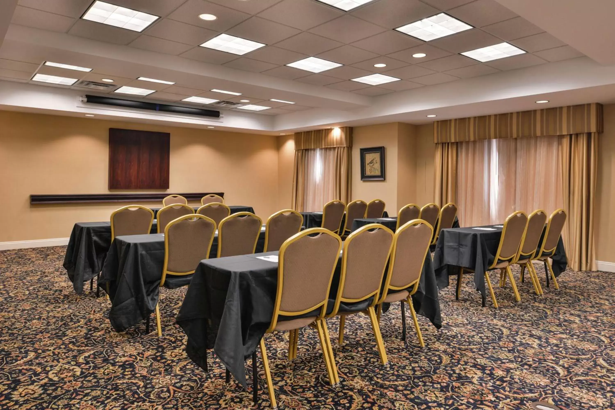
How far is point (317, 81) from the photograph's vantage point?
7.28 m

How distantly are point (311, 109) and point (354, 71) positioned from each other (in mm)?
3546

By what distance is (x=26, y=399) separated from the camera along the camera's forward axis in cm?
250

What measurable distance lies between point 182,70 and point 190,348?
173 inches

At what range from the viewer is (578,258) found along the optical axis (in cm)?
698

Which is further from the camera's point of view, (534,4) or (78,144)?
(78,144)

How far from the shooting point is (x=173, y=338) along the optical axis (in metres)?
3.57

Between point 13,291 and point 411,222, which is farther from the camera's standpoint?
point 13,291

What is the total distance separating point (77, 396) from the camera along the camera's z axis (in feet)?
8.37

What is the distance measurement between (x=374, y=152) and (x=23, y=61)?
21.6 feet

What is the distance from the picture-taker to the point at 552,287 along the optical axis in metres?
5.62

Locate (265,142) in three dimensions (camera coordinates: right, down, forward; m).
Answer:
(-1.15, -1.73, 12.13)

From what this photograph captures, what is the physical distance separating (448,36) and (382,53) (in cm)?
94

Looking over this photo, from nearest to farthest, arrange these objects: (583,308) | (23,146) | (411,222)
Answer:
1. (411,222)
2. (583,308)
3. (23,146)

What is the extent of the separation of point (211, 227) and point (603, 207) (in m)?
6.45

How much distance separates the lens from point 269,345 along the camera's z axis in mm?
3406

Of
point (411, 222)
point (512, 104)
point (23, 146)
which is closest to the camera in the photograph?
point (411, 222)

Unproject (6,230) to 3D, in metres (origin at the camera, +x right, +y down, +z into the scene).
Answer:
(-5.75, 0.49, 8.36)

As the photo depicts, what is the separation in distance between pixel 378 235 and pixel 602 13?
271cm

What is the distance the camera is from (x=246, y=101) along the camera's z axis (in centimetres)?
891

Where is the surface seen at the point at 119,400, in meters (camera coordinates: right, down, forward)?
(-1.08, 1.12, 2.51)

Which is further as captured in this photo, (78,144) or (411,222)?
(78,144)

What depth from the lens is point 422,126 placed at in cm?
973
